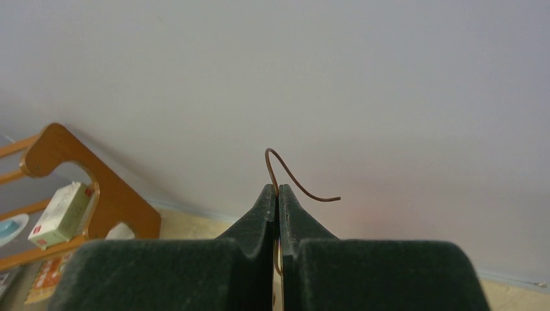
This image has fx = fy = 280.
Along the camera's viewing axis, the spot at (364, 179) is 33.3 centimetres out.
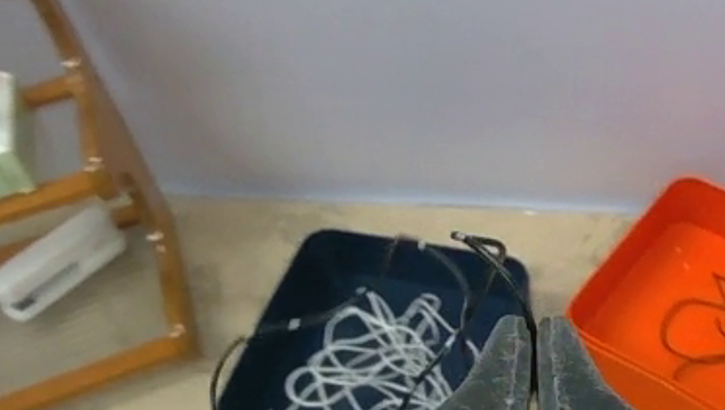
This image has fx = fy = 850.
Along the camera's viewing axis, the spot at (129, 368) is 65.9 centimetres out.
